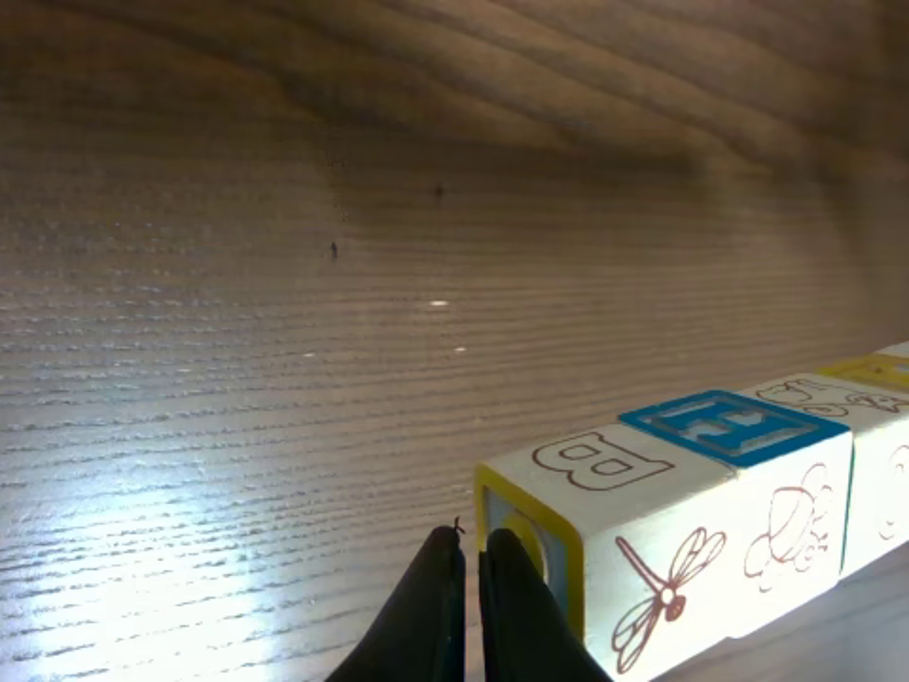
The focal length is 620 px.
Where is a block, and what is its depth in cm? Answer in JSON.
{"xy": [673, 510], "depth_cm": 9.1}
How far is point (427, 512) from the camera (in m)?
0.213
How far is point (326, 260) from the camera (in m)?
0.181
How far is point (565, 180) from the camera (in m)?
0.219
